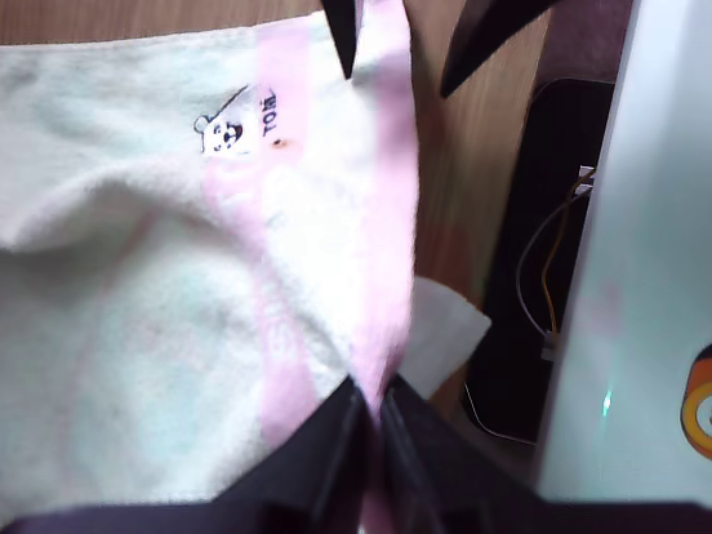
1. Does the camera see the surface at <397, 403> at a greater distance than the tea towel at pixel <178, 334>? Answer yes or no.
No.
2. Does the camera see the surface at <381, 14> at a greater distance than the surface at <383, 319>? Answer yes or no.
Yes.
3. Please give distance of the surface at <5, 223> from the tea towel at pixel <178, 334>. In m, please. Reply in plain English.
~0.087 meters
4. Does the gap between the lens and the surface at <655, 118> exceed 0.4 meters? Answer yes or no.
No.
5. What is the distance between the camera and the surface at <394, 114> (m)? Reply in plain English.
0.221 meters, roughly.
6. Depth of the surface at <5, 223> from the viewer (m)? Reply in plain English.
0.241 meters or so.
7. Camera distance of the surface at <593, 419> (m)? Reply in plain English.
The camera is 0.226 meters from the surface at <593, 419>.
